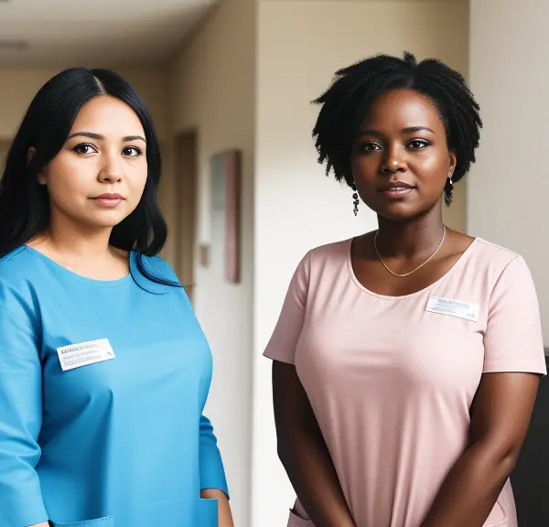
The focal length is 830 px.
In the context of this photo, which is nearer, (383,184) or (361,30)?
(383,184)

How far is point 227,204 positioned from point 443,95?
2.93 m

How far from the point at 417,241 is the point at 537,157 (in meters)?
1.30

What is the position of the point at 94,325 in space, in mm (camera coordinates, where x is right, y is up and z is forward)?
(-315, -108, 1453)

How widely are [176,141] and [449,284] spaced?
5642 millimetres

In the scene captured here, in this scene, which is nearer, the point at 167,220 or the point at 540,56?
the point at 540,56

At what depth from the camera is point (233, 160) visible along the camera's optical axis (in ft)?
14.0

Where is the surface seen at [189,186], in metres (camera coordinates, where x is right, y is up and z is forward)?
(-0.69, 0.63, 6.79)

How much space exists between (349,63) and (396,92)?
2.40 metres

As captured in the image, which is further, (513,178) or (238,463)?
(238,463)

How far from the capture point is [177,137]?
22.4ft

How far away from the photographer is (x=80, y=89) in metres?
1.47

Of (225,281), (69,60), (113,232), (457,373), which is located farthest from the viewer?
(69,60)

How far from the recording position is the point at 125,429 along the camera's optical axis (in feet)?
4.71

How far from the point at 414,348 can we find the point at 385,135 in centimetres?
38

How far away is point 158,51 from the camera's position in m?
6.46

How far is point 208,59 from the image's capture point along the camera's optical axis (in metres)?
5.25

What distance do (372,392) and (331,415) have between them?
0.11 metres

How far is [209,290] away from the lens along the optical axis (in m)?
5.38

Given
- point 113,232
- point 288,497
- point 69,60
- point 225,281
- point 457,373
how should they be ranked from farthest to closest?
point 69,60 > point 225,281 > point 288,497 > point 113,232 > point 457,373

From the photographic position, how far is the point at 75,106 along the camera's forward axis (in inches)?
57.2

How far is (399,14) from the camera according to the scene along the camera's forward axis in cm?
391

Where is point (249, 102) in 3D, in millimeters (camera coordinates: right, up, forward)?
(-121, 774, 3996)
